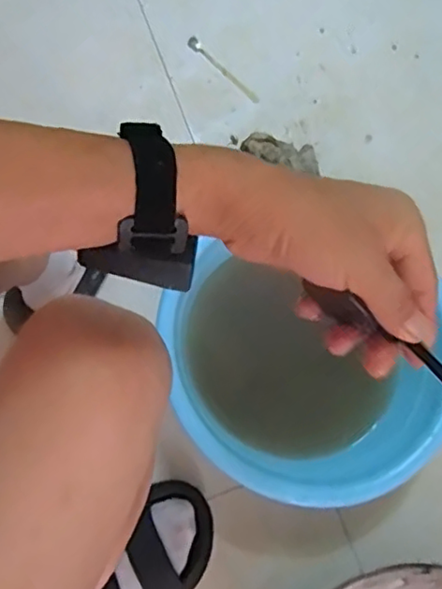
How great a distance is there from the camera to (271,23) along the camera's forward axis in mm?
952

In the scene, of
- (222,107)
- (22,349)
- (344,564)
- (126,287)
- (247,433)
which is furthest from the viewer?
(222,107)

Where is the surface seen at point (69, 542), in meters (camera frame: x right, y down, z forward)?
(-0.090, 0.144, 0.370)

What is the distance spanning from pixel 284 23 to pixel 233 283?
0.446 m

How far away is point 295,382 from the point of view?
0.822 m

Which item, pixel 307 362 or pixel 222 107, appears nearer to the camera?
pixel 307 362

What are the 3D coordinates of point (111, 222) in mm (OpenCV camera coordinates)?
(-57, -38, 309)

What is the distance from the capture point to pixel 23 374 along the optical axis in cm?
39.3

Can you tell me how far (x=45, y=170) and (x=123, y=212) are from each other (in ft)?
0.146

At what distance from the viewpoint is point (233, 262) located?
2.745ft

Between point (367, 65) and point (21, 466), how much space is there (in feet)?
2.681

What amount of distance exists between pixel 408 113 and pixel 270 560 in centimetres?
64.5

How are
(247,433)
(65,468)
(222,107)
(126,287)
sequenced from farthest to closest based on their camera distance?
(222,107), (247,433), (126,287), (65,468)

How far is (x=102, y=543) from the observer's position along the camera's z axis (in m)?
0.397

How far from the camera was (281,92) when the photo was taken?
92.5cm

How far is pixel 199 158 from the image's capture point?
1.055 feet

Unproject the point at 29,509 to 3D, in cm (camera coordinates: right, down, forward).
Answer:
(-11.3, 12.5, 36.4)

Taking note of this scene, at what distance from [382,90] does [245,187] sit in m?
0.706

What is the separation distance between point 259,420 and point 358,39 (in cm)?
60.6

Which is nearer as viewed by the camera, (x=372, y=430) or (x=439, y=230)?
(x=372, y=430)

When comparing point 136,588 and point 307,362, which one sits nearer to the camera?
point 136,588

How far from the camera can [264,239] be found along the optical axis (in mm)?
327

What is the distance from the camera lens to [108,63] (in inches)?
36.58
